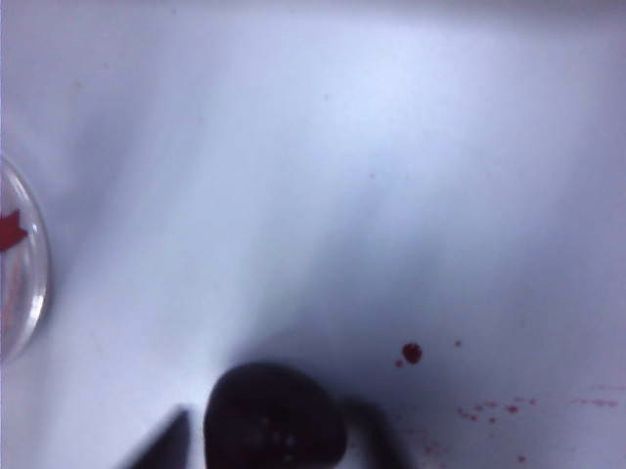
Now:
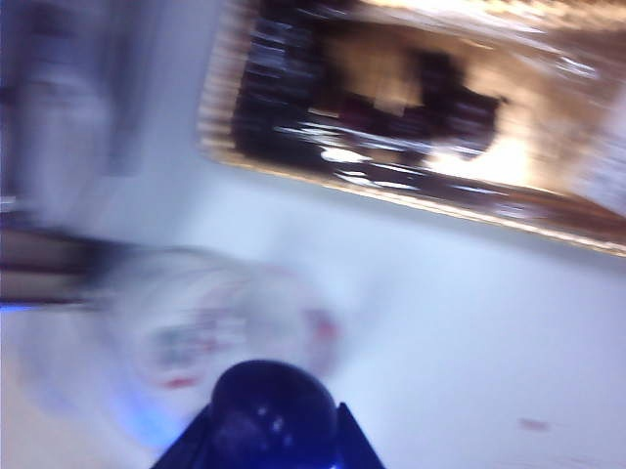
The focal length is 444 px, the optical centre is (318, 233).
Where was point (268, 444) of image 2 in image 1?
moved
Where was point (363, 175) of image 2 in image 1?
out of view
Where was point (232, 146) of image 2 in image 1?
out of view
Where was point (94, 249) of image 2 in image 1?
out of view
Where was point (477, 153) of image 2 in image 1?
out of view
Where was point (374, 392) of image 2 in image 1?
[150, 345]
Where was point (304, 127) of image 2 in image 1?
out of view
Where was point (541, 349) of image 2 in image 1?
[438, 211]
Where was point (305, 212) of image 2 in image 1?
out of view
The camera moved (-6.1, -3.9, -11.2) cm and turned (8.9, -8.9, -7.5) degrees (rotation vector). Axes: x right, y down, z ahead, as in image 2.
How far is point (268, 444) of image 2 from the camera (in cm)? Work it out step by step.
Same point in image 1: it moved, so can't triangulate
Estimated depth: about 8.3 cm
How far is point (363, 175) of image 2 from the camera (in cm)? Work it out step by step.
Same point in image 1: out of view, so can't triangulate
Estimated depth: about 22.8 cm
